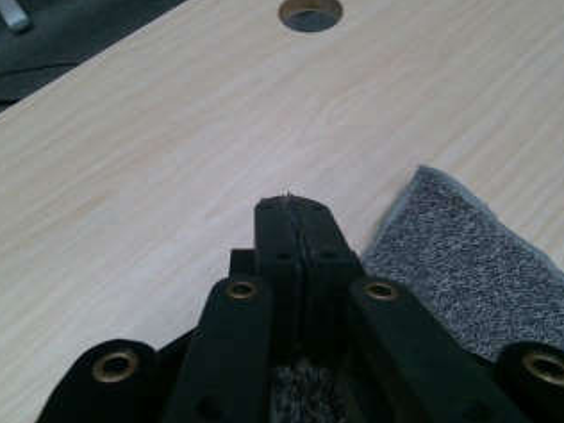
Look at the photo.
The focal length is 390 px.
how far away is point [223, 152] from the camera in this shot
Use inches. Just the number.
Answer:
9.5
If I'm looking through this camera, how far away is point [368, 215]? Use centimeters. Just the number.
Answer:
22.1
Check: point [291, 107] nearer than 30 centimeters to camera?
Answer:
Yes
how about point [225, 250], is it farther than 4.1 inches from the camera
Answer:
Yes
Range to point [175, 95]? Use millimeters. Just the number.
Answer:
266
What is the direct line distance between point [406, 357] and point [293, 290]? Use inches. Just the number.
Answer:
1.2
